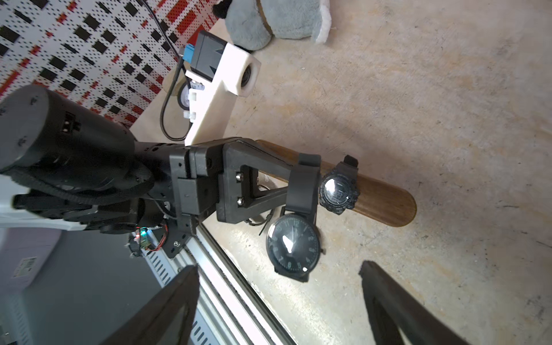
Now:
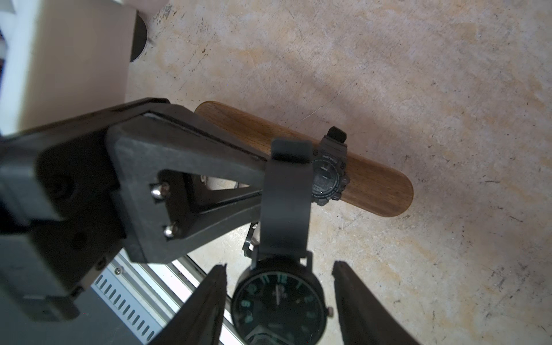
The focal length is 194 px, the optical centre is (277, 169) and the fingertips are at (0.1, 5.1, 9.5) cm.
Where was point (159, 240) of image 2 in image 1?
[234, 206]
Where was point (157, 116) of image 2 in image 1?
[242, 141]
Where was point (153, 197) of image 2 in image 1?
[236, 179]
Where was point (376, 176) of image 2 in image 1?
[382, 191]
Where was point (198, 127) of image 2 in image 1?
[259, 148]
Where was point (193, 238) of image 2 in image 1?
[251, 208]
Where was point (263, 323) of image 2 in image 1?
[283, 253]
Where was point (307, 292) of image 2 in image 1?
[310, 233]
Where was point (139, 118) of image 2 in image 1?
[235, 141]
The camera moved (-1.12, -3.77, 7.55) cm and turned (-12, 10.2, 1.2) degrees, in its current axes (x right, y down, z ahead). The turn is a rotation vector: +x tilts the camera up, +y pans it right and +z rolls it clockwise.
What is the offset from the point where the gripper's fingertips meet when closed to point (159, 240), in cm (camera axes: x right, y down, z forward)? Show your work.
Same point in image 1: (234, 206)
Lens distortion: small
Without the rotation = (234, 206) rotated by (12, -10.2, -1.2) degrees = (197, 167)
Disparity in y = 167 - 240 = -73 px
Pixels from centre = 167 - 169 = -2 px
Depth = (focal length × move down - pixels from centre × move ahead) / disparity = (194 × (-3.77) - (-2) × 7.55) / (-73) = (-731.38 - (-15.1)) / (-73) = -716.28 / (-73) = 9.8 cm
Right of the camera ≈ -6.0 cm
Down from the camera ≈ 3.4 cm
From the fingertips = (right, down, depth) - fingertips = (-6.0, 3.4, 9.8) - (0.1, 5.1, 9.5) = (-6.1, -1.7, 0.3) cm
Between the fingers? no
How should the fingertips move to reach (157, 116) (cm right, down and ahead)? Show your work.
Same point in image 1: (242, 141)
Lens distortion: small
Without the rotation = (242, 141) rotated by (12, -10.2, -1.2) degrees = (200, 96)
Disparity in x = 200 - 157 = 43 px
Pixels from centre = 200 - 277 = -77 px
Depth = (focal length × move right - pixels from centre × move ahead) / disparity = (194 × (-1.12) - (-77) × 7.55) / 43 = (-217.28 - (-581.35)) / 43 = 364.07 / 43 = 8.5 cm
Right of the camera = (x - centre x) × depth / focal length = (157 - 277) × 8.5 / 194 = -5.3 cm
Down from the camera = (y - centre y) × depth / focal length = (116 - 169) × 8.5 / 194 = -2.3 cm
From the fingertips = (right, down, depth) - fingertips = (-5.3, -2.3, 8.5) - (0.1, 5.1, 9.5) = (-5.4, -7.4, -1.0) cm
Between the fingers? no
